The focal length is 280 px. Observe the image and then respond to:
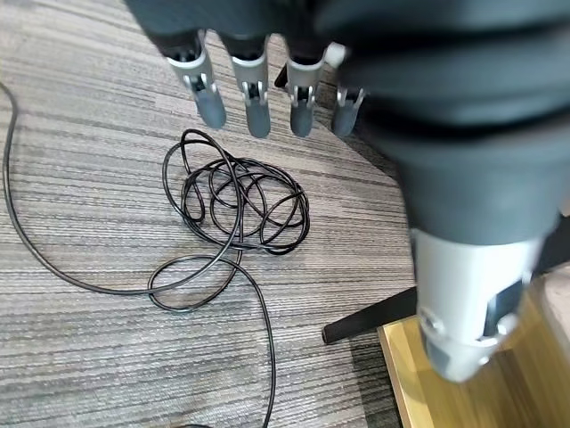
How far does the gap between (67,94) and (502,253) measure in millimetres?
586

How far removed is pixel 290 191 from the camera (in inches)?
20.66

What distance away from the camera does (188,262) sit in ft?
1.248

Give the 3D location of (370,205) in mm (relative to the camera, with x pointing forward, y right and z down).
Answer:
(596, 176, -53)

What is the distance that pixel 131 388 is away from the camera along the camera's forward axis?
29.0 centimetres

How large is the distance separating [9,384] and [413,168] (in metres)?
0.382

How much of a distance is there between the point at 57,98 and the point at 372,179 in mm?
598

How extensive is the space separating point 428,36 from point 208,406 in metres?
0.366

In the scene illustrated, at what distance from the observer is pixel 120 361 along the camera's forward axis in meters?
0.298

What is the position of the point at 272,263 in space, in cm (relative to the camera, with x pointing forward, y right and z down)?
(43.2, -2.7, 5.2)

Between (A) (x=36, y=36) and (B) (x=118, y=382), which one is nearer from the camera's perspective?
(B) (x=118, y=382)

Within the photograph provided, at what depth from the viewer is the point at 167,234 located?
38.9cm

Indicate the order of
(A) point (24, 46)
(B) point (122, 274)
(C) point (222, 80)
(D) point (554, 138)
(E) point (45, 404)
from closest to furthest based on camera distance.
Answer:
(D) point (554, 138) → (E) point (45, 404) → (B) point (122, 274) → (A) point (24, 46) → (C) point (222, 80)

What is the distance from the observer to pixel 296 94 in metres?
0.134

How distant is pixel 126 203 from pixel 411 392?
0.428m

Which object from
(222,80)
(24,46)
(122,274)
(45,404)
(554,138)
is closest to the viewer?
(554,138)

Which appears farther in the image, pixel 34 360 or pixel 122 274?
pixel 122 274

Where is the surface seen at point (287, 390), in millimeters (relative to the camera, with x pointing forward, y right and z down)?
(350, -3, 201)

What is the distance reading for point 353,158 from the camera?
65.6 centimetres

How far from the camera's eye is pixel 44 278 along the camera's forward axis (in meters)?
0.308

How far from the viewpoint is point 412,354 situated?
329mm

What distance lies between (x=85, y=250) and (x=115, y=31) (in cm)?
47.6

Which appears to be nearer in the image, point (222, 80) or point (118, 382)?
point (118, 382)
